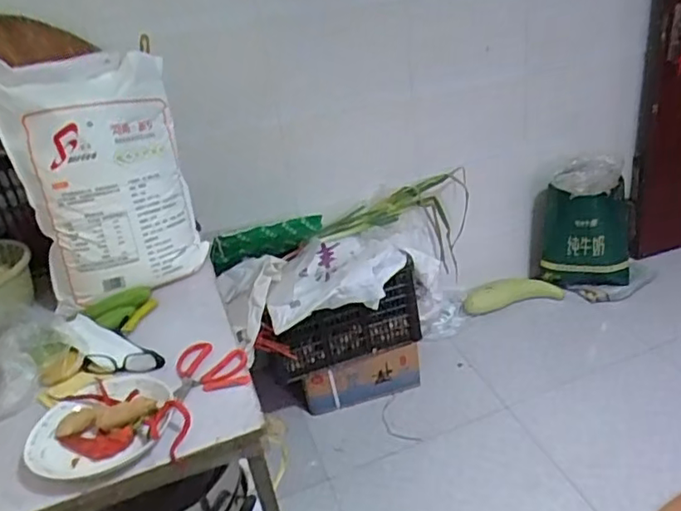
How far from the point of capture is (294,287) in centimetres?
185.5

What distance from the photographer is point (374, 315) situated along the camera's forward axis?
1.884 meters

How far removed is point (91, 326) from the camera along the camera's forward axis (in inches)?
45.46

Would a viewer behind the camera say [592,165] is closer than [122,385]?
No

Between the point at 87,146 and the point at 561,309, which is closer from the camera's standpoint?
the point at 87,146

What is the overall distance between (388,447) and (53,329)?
3.545 ft

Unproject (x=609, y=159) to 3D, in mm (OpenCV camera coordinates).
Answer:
(961, -340, 1981)

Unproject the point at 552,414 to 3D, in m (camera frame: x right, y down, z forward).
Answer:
(0.688, 0.513, 1.827)

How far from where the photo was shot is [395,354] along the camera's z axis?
1961mm

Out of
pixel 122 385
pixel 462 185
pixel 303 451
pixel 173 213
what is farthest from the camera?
pixel 462 185

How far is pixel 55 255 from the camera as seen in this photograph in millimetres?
1241

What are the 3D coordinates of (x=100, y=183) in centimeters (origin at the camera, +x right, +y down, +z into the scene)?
(-46.1, -14.1, 120.6)

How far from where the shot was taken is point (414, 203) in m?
2.076

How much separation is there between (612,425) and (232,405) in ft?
4.398

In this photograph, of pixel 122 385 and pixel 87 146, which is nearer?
pixel 122 385

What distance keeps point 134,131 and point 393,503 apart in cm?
116.4

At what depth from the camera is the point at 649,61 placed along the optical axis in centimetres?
172.5

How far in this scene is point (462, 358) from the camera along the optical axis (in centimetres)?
211.7

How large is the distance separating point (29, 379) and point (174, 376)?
223mm

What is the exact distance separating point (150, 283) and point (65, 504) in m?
0.518

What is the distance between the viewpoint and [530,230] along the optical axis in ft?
7.493

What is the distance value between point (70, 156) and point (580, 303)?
1.820 metres

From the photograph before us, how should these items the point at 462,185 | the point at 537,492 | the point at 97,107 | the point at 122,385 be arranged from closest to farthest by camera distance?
the point at 122,385, the point at 97,107, the point at 537,492, the point at 462,185
